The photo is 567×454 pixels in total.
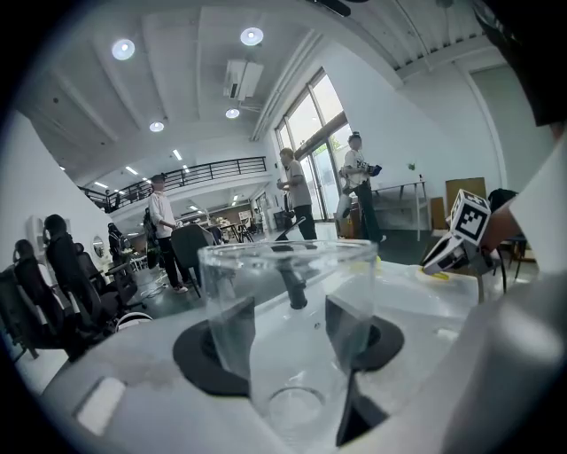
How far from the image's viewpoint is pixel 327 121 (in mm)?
2809

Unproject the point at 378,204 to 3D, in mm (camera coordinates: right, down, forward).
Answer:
(1662, -519, 2154)

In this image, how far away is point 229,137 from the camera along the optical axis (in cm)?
497.4

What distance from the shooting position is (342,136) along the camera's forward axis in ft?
8.718

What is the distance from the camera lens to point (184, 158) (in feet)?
14.484

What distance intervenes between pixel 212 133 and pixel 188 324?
6737 millimetres

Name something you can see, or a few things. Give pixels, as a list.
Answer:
- clear cup [289, 332]

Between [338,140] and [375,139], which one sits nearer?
[375,139]

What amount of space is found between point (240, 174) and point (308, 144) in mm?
3176

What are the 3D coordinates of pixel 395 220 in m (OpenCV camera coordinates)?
(1.925, -0.220, 2.014)

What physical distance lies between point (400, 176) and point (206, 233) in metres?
2.901

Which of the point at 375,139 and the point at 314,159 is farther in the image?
the point at 314,159

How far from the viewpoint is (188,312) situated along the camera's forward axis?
1.021 metres

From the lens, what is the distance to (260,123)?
14.436ft

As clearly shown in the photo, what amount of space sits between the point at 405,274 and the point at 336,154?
356.0 cm

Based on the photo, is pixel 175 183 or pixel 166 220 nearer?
pixel 166 220

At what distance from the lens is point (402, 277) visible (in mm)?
290

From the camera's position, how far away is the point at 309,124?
3317 mm
